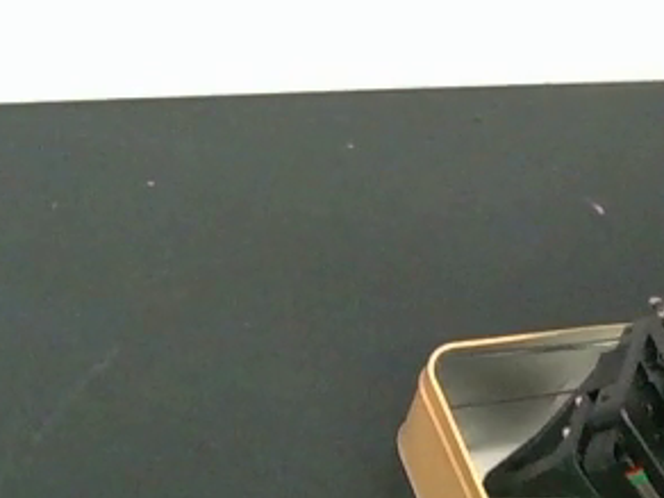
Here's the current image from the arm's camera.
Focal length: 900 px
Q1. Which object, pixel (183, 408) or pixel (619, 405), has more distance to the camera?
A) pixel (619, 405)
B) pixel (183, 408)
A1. B

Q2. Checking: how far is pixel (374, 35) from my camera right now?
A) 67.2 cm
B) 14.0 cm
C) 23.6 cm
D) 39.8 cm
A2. A

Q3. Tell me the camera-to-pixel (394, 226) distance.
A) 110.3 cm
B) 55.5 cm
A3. B

